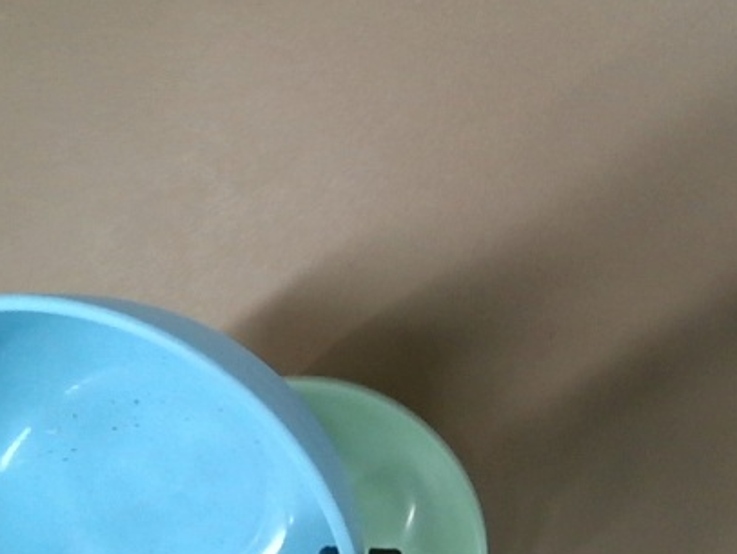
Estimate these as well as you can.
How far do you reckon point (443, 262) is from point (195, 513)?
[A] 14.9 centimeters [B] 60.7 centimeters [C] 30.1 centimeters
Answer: [A] 14.9 centimeters
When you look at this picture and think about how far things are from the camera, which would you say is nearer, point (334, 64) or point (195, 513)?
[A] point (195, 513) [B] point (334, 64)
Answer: [A] point (195, 513)
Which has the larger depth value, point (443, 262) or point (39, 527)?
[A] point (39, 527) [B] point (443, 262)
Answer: [B] point (443, 262)
